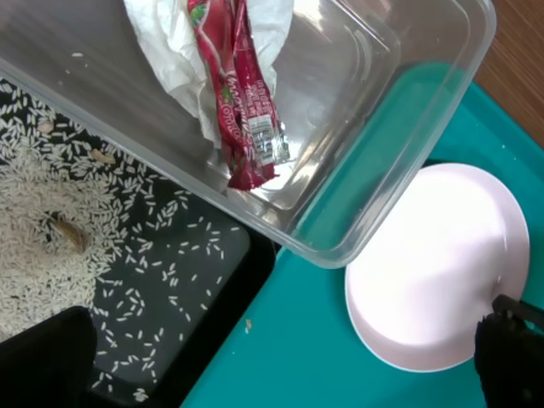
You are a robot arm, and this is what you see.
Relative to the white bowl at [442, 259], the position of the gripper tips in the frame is lower.
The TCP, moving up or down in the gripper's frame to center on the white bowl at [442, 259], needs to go 15 cm down.
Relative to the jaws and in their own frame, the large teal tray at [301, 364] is 1 cm to the right, 21 cm down and 17 cm forward.
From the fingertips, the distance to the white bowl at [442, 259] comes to 31 cm.
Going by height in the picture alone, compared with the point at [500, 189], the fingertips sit lower.
